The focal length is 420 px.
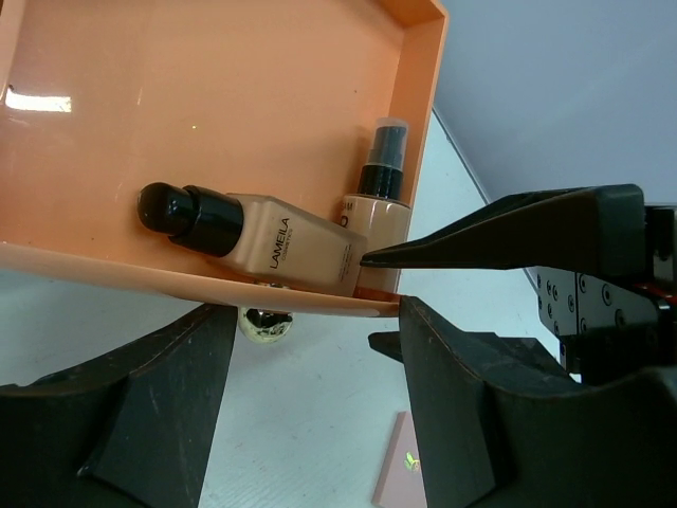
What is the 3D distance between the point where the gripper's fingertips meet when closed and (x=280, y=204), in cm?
4.2

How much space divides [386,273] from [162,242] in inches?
4.07

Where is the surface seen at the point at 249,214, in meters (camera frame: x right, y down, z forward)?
(-0.031, -0.016, 0.157)

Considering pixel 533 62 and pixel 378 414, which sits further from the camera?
pixel 533 62

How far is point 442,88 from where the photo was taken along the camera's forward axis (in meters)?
0.607

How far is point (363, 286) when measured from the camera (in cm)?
20.3

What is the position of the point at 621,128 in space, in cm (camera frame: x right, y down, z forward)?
(32.2, -14.3, 45.5)

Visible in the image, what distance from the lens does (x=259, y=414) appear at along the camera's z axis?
11.52 inches

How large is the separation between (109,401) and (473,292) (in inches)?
16.92

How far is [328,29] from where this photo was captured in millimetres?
206

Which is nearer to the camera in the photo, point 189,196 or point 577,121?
point 189,196

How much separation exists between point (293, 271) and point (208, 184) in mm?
49

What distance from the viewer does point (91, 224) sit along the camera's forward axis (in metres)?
0.138

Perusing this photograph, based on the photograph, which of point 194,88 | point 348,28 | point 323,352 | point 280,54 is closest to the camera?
point 194,88

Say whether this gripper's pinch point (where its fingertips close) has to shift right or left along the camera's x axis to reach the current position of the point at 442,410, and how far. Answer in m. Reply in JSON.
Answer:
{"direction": "right", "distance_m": 0.030}

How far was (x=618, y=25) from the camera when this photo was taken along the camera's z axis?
1.428ft

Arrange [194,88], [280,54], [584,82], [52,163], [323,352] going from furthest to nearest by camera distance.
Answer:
[584,82], [323,352], [280,54], [194,88], [52,163]

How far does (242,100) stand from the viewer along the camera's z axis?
0.580 ft

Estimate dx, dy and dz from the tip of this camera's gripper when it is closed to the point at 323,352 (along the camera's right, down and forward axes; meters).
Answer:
(-0.001, 0.060, 0.186)

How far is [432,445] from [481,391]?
0.134 ft

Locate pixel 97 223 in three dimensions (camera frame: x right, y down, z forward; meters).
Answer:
(-0.079, -0.012, 0.139)

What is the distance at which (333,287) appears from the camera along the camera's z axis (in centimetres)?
18.8

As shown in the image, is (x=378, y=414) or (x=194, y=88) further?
(x=378, y=414)

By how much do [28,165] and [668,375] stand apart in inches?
6.11

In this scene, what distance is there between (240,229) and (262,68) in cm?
7.8

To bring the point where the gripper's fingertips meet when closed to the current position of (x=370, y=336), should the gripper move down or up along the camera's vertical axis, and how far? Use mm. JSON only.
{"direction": "down", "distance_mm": 21}

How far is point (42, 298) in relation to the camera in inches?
10.07
